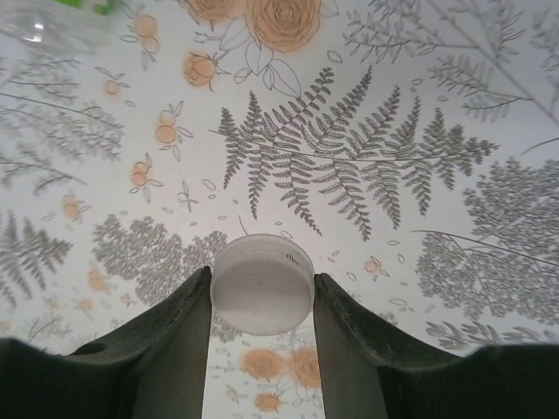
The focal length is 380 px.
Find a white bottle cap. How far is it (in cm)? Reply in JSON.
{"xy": [263, 283], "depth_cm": 13.7}
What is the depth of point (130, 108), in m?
0.238
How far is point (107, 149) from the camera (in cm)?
25.1
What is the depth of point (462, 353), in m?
0.034
